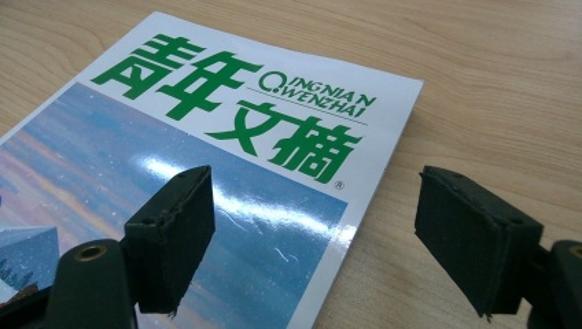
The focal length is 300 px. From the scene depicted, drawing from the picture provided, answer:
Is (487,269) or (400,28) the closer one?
(487,269)

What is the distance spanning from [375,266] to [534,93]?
133mm

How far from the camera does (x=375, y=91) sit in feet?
0.48

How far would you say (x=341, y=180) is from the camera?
0.405 feet

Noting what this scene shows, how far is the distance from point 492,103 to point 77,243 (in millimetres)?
212

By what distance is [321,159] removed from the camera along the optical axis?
130 mm

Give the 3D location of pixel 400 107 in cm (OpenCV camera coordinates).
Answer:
(5.1, -2.6, 13.9)

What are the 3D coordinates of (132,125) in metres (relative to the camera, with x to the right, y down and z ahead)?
(-0.081, -0.020, 0.153)

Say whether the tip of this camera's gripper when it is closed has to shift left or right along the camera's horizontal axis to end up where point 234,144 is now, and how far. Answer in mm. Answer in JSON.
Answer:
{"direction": "left", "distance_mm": 35}

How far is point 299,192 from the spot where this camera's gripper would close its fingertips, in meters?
0.01

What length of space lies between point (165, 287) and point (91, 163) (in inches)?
4.25

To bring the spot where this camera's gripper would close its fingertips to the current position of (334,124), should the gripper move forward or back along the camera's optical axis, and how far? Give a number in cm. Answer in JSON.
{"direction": "forward", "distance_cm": 2.7}

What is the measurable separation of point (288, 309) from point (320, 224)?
32 millimetres

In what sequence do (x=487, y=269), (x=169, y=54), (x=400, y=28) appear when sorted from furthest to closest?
(x=400, y=28)
(x=169, y=54)
(x=487, y=269)

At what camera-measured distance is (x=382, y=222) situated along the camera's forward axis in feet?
0.44

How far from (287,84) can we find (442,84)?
9.1cm

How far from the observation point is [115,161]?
142mm

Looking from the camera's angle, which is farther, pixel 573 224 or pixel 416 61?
pixel 416 61

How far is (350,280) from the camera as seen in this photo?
12.3 cm

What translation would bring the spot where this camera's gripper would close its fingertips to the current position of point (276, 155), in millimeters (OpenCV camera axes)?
(-15, -10, 22)

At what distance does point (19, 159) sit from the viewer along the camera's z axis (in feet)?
0.49

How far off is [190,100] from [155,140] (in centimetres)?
2.8

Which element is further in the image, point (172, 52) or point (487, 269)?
point (172, 52)

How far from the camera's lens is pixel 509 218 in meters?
0.06

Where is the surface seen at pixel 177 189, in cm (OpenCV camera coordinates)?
(-2.9, 0.7, 7.7)

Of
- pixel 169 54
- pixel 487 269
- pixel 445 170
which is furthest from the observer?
pixel 169 54

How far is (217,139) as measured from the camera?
0.469 ft
